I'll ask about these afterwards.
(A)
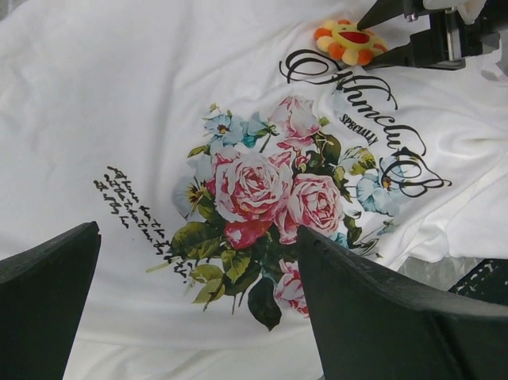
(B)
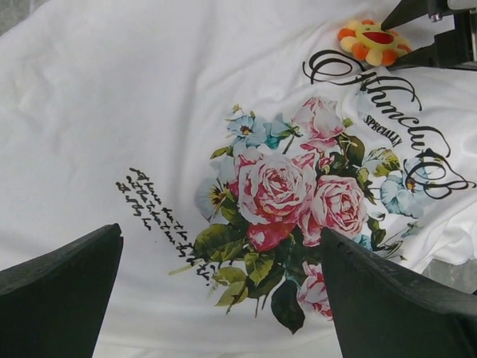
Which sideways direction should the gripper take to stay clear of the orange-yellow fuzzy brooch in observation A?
Left.

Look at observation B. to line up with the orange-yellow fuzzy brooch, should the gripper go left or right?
Right.

